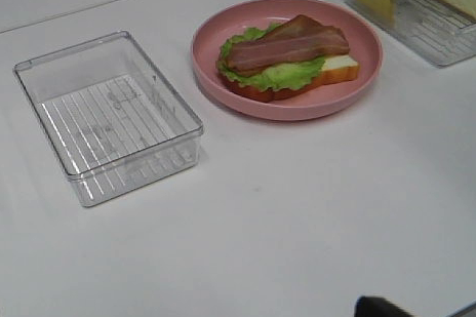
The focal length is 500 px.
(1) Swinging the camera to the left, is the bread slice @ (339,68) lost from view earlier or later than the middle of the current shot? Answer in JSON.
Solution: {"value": "earlier"}
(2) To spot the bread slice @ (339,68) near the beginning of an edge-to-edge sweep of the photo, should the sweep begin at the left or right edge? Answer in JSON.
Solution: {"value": "right"}
